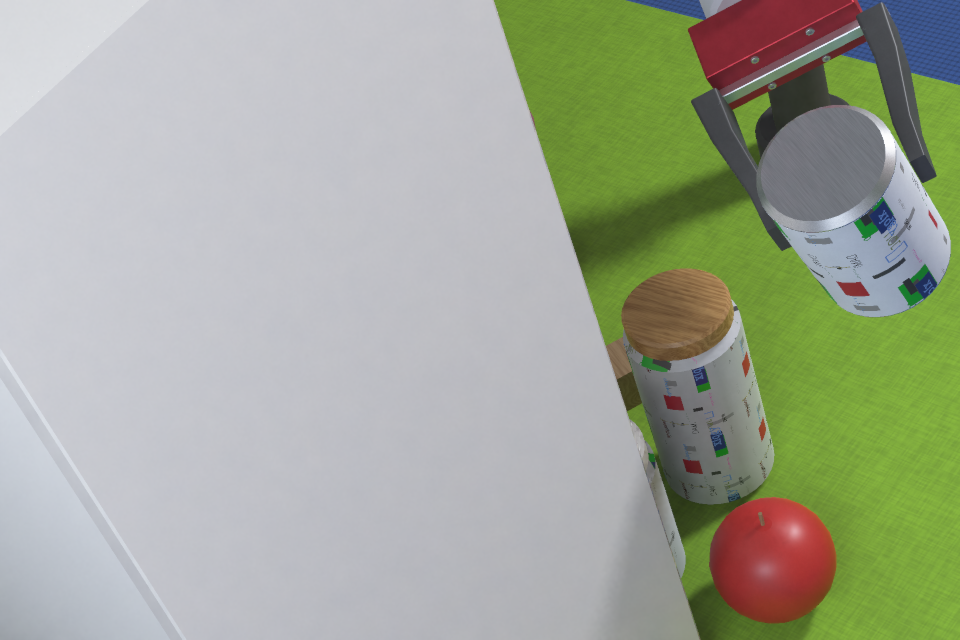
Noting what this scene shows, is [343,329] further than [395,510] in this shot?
No

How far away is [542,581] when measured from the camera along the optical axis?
0.950m

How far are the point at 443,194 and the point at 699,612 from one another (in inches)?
18.21

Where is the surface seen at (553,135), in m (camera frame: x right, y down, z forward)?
(0.060, -0.150, 1.542)

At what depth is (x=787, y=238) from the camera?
988 millimetres

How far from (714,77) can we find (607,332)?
331 millimetres

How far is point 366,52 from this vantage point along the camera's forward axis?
741 millimetres

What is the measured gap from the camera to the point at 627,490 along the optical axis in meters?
0.994

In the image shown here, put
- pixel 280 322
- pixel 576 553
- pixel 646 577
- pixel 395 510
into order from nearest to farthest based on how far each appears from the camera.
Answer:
pixel 280 322
pixel 395 510
pixel 576 553
pixel 646 577

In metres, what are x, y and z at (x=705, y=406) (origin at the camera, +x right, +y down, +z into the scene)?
(0.137, 0.053, 1.157)

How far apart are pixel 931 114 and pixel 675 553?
1.496 feet

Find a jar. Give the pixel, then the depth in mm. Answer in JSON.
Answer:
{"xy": [697, 385], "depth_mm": 1144}

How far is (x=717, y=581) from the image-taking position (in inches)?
44.57

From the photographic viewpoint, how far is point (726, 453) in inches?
46.79

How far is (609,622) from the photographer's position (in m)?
1.016

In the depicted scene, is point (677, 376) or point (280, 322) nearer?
point (280, 322)

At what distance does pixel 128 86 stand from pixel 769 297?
0.773 metres

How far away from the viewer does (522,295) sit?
87.0 centimetres
